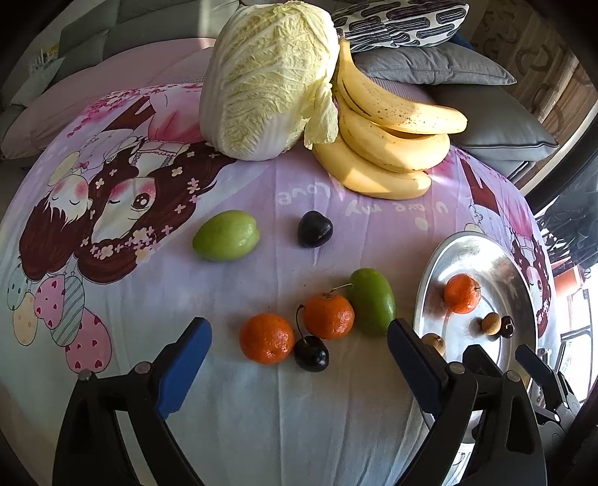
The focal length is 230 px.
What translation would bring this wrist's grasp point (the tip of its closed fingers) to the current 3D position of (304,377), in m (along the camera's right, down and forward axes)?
(0.005, 0.055, 0.024)

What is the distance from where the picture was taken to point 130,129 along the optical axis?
22.6 centimetres

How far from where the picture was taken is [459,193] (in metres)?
0.27

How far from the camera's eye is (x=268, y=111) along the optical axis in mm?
150

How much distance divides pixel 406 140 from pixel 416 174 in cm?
4.9

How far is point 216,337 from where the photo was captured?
157 mm

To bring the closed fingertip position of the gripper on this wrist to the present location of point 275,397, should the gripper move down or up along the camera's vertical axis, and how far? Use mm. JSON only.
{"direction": "down", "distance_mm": 68}

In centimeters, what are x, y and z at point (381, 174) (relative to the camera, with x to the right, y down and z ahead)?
(8.7, -8.7, 21.8)

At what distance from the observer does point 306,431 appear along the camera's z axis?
135 mm

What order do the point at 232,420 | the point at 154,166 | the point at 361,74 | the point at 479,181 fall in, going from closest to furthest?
the point at 232,420 → the point at 361,74 → the point at 154,166 → the point at 479,181

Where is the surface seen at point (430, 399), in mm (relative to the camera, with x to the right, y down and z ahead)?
(49, 53, 62)

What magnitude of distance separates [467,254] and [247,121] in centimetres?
26.4

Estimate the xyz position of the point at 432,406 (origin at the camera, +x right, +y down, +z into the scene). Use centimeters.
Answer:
(4.9, 5.5, 6.0)

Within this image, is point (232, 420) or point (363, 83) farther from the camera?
point (363, 83)

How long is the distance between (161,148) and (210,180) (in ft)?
0.30

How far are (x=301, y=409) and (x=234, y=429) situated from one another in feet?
0.17

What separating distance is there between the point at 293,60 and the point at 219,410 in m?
0.25

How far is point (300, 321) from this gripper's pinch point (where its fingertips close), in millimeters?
44

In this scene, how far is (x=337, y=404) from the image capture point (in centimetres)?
14.7

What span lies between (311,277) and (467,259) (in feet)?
0.62

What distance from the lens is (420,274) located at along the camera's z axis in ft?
0.66

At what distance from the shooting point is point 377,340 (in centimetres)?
17.4

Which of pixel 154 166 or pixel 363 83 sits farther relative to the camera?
pixel 154 166

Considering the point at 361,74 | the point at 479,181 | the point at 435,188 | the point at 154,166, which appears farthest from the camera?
the point at 479,181

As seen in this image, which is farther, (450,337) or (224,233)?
(450,337)

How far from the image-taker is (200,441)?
4.68 inches

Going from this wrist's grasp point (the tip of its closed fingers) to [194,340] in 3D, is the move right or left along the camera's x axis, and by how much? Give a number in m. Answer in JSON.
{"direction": "left", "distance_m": 0.047}
